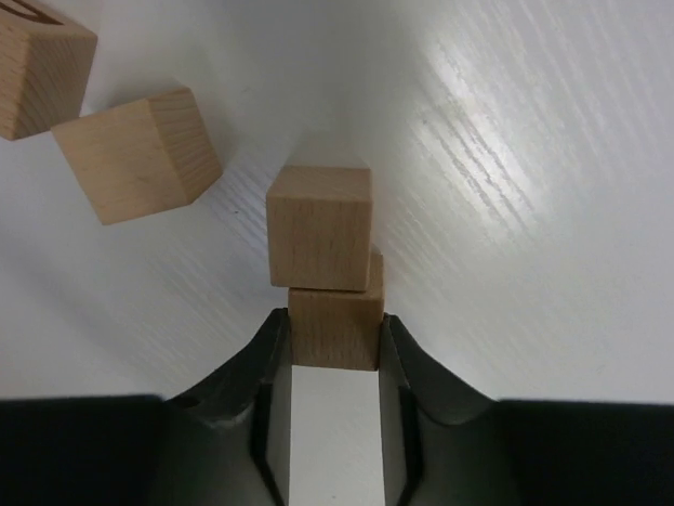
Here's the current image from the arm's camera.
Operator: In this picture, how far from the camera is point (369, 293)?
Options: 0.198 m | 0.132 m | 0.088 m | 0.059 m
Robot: 0.132 m
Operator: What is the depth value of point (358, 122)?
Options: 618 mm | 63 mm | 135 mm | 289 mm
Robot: 135 mm
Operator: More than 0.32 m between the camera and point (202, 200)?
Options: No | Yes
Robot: No
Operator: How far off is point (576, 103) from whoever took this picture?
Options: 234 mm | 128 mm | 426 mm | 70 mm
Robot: 128 mm
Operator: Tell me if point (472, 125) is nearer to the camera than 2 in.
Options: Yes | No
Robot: No
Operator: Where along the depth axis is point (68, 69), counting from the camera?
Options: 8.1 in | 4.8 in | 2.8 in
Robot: 4.8 in
